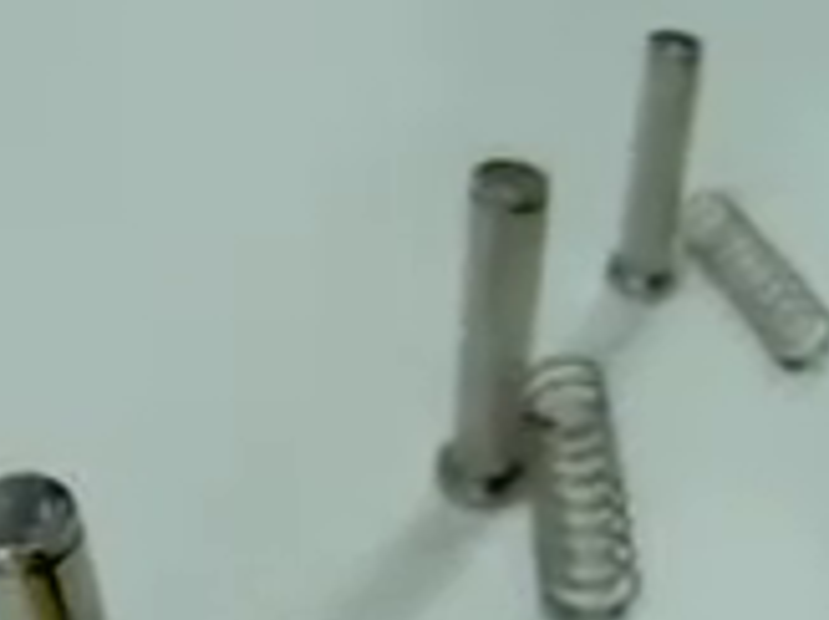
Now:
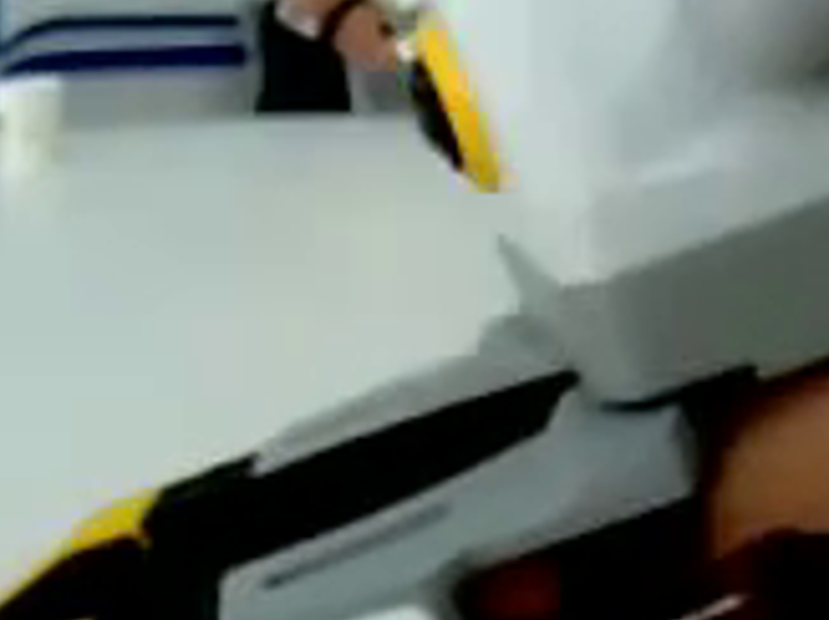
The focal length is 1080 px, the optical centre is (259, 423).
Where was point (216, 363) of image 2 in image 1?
[121, 6]
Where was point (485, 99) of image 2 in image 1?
moved
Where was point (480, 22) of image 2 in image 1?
moved
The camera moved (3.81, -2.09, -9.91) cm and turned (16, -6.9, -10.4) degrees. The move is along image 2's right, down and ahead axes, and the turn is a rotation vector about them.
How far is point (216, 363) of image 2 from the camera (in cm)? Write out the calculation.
In image 1: (121, 6)
Lens distortion: too large to triangulate
Depth: about 53.7 cm
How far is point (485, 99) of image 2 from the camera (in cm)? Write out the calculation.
In image 1: it moved, so can't triangulate
Depth: about 13.1 cm
